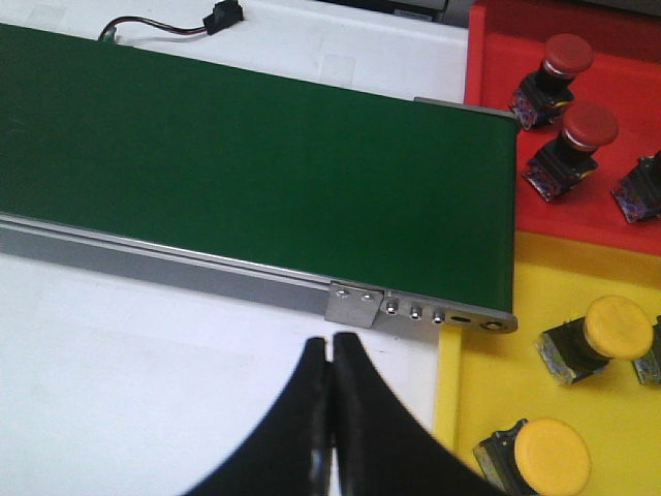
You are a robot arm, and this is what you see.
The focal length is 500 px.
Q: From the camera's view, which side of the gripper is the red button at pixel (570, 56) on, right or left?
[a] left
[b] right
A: b
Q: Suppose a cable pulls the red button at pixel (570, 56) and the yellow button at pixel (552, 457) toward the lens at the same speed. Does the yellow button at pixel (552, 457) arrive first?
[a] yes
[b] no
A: a
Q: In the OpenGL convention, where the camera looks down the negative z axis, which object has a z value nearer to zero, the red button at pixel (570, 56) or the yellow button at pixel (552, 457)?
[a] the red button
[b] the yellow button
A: b
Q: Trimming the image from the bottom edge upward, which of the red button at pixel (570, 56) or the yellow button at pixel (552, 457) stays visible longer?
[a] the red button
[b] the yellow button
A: a
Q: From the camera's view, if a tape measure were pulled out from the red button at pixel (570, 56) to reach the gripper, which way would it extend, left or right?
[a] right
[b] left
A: b
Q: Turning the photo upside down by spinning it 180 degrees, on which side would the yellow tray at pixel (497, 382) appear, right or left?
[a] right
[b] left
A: b
